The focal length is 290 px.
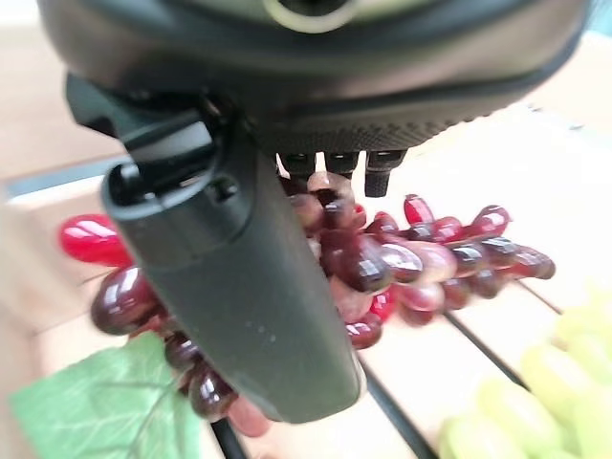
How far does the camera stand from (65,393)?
0.12 m

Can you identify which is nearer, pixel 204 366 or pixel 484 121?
pixel 204 366

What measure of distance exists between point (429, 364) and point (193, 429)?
129 millimetres

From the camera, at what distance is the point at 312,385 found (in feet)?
0.25

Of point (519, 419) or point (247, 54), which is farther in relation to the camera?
point (519, 419)

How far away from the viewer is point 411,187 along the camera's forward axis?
0.920 ft

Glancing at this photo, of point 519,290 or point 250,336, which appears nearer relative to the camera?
point 250,336

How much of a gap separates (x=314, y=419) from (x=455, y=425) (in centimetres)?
7.6

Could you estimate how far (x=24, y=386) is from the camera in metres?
0.12

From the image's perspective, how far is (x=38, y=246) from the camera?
0.470 ft

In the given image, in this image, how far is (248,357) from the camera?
0.07 m

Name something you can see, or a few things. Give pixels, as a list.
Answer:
- green leaf [77,412]

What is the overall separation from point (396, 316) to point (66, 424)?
17.2cm

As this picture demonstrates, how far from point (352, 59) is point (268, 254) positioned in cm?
3.6

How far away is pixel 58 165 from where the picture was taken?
0.13 meters

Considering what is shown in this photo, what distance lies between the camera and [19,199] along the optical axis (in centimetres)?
12.9

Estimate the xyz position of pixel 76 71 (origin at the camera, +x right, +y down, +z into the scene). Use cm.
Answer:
(-3.7, -2.6, 4.5)

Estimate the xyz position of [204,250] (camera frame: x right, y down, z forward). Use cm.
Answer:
(-1.9, 0.2, 5.3)
